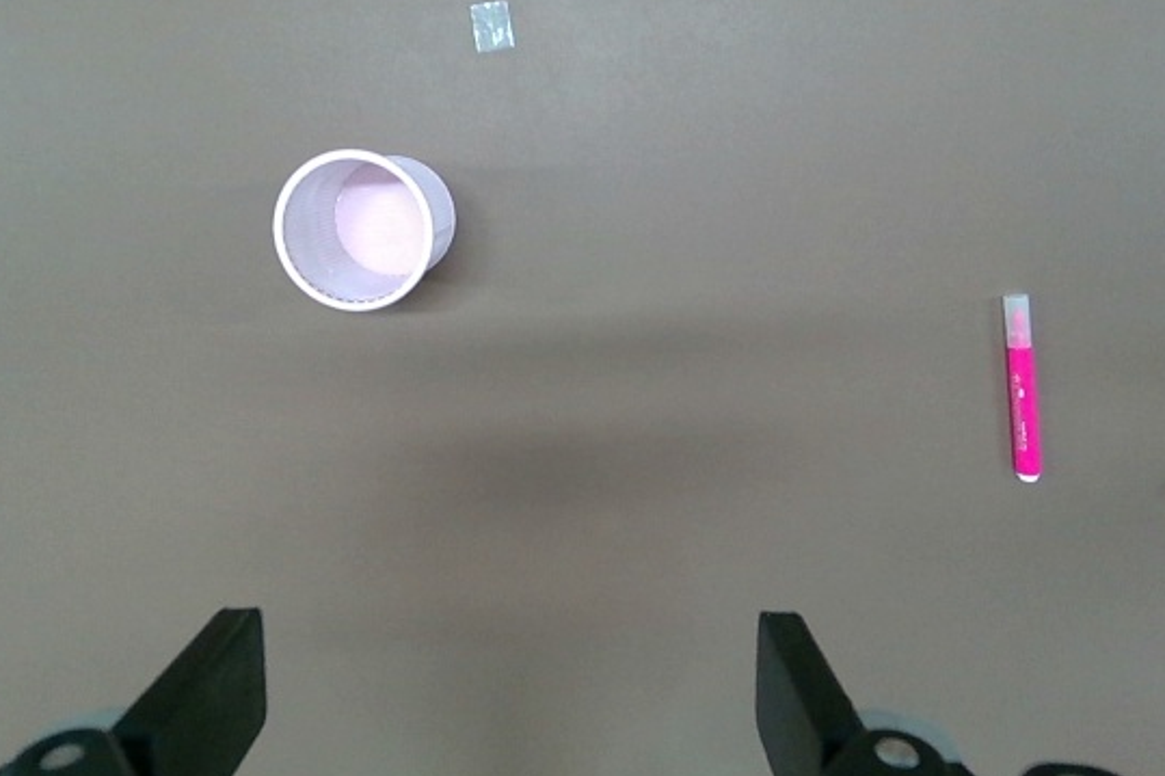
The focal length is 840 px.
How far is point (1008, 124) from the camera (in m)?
0.537
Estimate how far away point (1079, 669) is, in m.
0.620
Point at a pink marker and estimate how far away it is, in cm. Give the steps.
Pixel: (1023, 392)
Edge pixels: (1015, 294), (1030, 481)
Span in the image = sqrt((1030 - 1015)^2 + (481 - 294)^2) = 188 px
Actual span: about 13.5 cm
Depth = focal length * actual span / span in the image = 840 * 13.5 / 188 = 60.3 cm
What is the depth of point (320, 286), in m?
0.496
